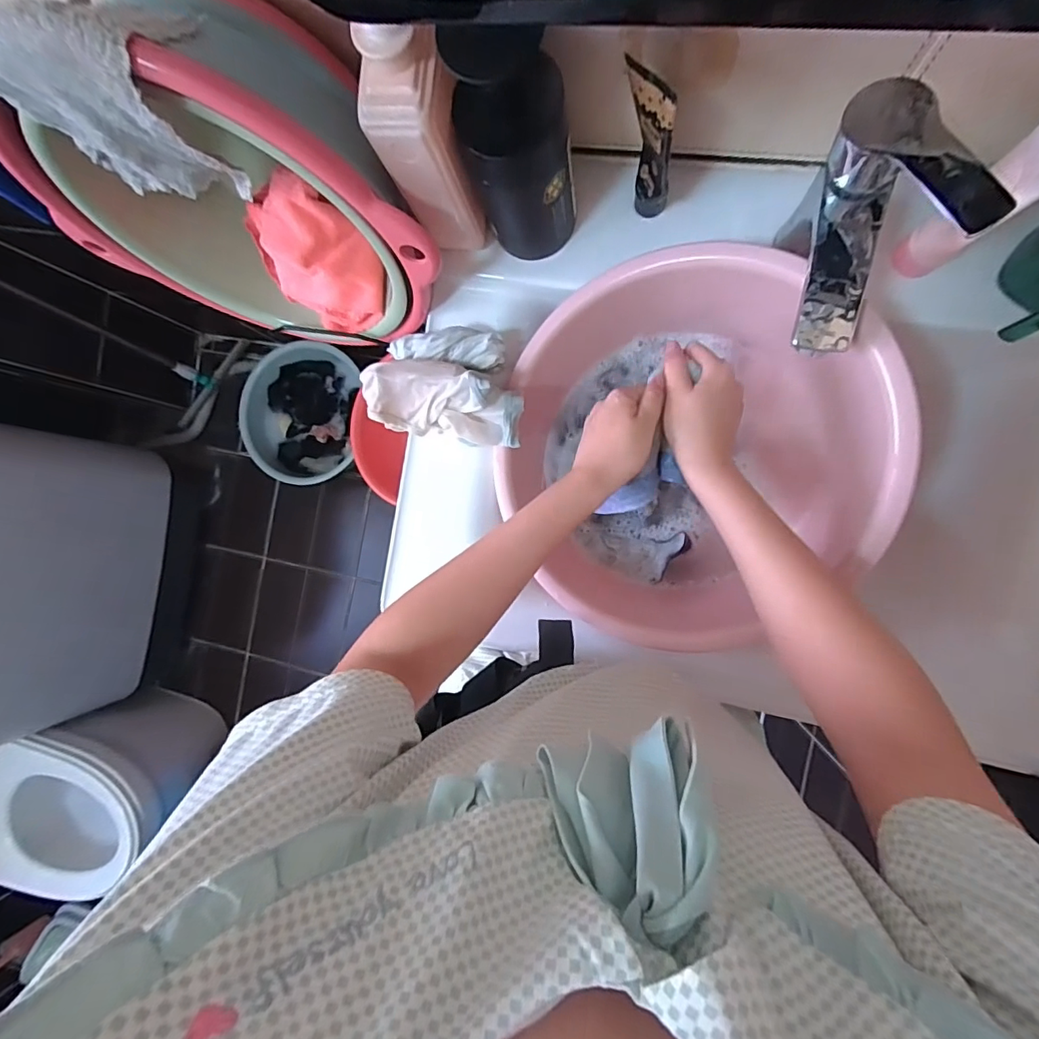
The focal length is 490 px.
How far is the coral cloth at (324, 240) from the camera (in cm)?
54.5
